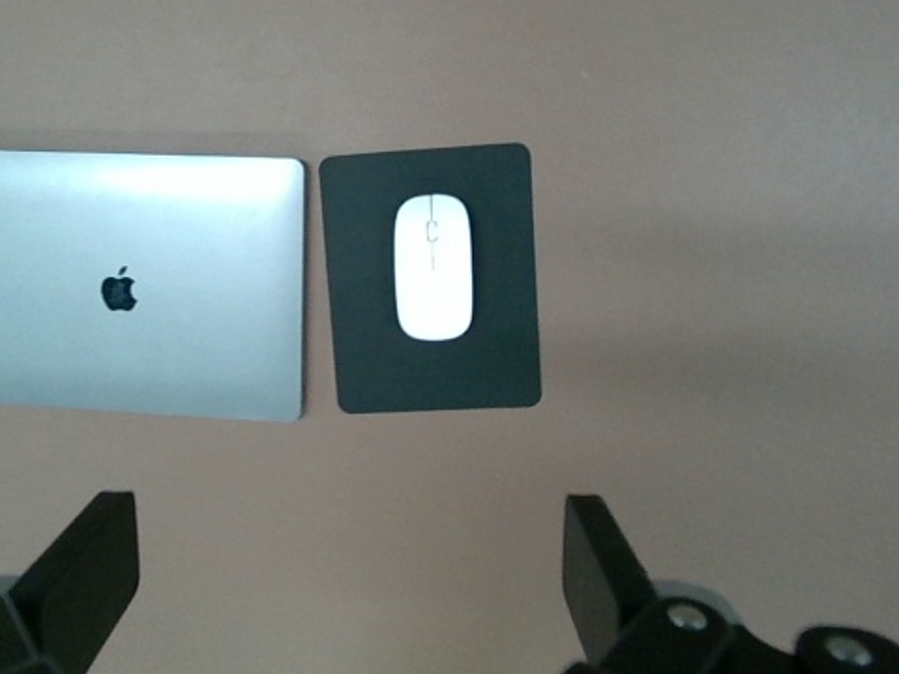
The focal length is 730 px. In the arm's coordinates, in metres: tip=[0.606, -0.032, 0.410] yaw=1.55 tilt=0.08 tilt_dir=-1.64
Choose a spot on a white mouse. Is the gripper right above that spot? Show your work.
White mouse: at (433, 240)
Where the gripper would land: (423, 293)
Error right in the picture ~ 0.008 m
Error up in the picture ~ 0.040 m
Picture right, in the arm's axes = (cos(yaw), sin(yaw)) = (cos(1.55), sin(1.55)) = (0.021, 1.000)
Picture up, in the arm's axes = (-sin(yaw), cos(yaw)) = (-1.000, 0.021)
Move = error right * picture right + error up * picture up = 0.008 * (0.021, 1.000) + 0.040 * (-1.000, 0.021) = (-0.040, 0.009) m
Target = tip + move = (0.606, -0.032) + (-0.040, 0.009) = (0.566, -0.023) m
Length of the move = sqrt((-0.040)**2 + 0.009**2) = 0.041 m
Lined up (within 0.02 m)? 0.041 >= 0.02, so no
